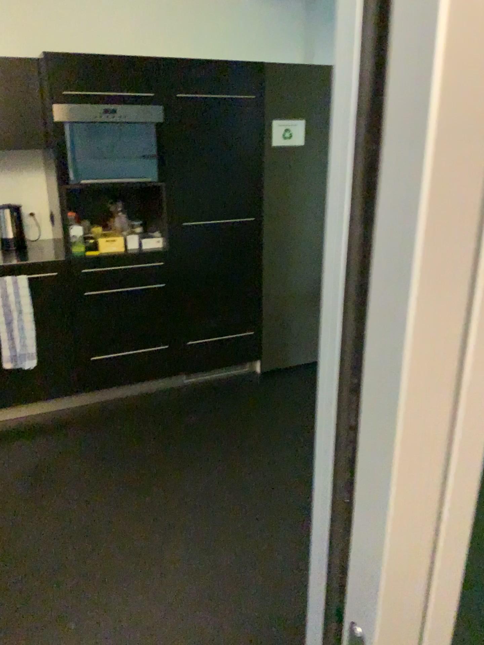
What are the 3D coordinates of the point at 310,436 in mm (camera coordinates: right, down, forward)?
(363, 632, 2820)

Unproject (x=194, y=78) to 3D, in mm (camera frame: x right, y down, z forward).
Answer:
(-247, -1252, 2834)

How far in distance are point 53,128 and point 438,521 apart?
9.08ft

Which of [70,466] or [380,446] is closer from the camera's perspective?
[380,446]

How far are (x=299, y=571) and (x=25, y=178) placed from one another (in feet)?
8.56

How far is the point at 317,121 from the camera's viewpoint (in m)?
3.24

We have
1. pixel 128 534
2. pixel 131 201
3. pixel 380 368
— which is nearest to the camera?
pixel 380 368

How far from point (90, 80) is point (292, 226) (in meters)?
1.41

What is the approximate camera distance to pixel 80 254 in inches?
114

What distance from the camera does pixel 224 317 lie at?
132 inches

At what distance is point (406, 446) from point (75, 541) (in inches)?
80.7

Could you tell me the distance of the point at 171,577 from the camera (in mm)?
1944

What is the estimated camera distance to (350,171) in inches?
14.2

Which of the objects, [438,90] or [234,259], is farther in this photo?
[234,259]

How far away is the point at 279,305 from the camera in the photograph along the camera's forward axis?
3475mm

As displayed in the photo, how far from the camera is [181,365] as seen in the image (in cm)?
332

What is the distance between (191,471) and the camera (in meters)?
2.56

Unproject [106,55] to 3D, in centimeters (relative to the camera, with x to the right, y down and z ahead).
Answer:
(-68, -132, 272)

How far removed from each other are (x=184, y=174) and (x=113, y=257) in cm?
60

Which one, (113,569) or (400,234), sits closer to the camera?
(400,234)

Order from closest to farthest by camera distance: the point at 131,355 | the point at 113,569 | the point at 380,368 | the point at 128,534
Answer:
the point at 380,368 < the point at 113,569 < the point at 128,534 < the point at 131,355

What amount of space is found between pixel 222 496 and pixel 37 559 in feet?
2.54

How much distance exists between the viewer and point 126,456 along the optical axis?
8.78 ft
